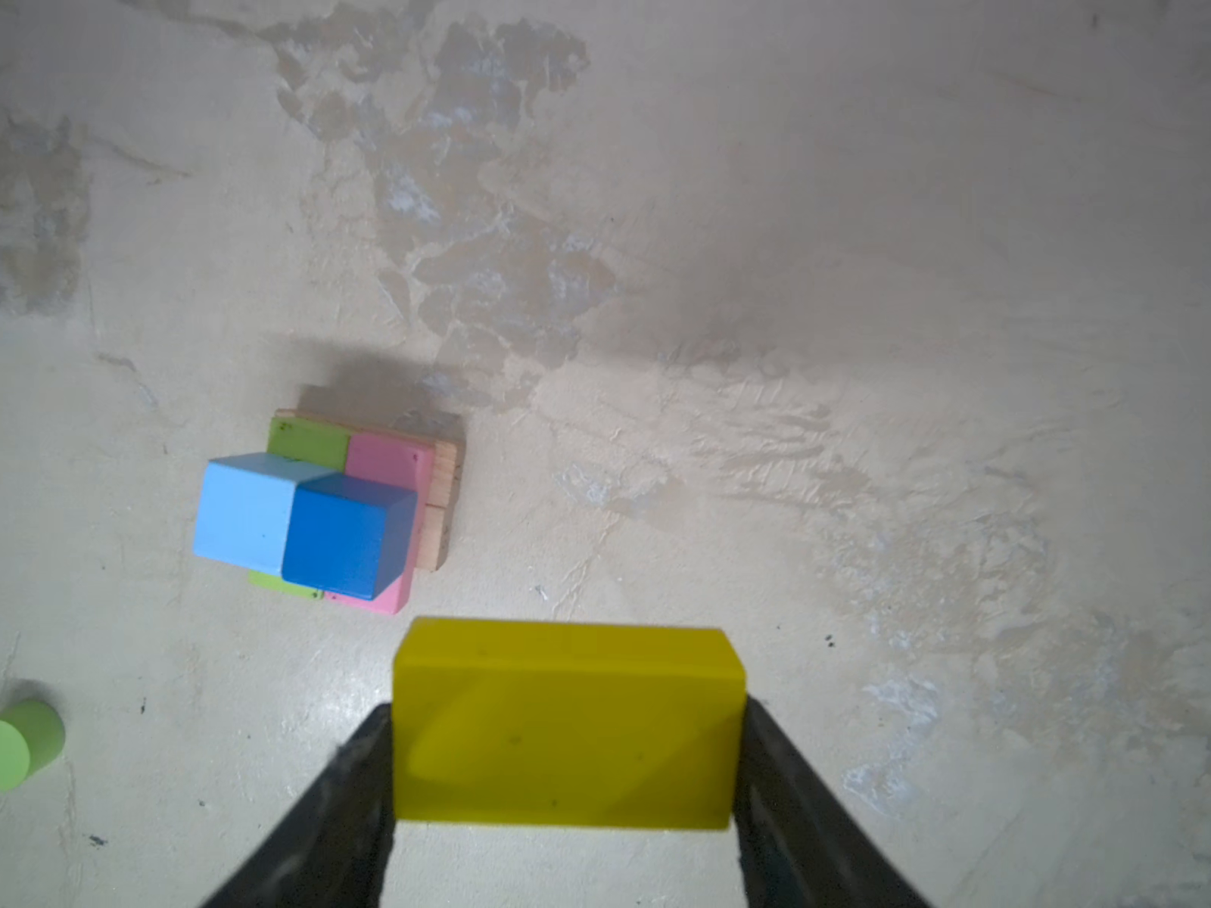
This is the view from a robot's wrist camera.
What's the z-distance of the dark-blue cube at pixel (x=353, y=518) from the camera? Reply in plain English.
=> Close to 159 millimeters.
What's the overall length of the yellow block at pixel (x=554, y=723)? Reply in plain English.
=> That's around 60 millimeters.
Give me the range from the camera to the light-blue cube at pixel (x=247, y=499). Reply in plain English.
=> That's 161 millimeters.
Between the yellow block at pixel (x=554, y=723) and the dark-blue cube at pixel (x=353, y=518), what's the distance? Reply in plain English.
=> Best guess: 99 millimeters.
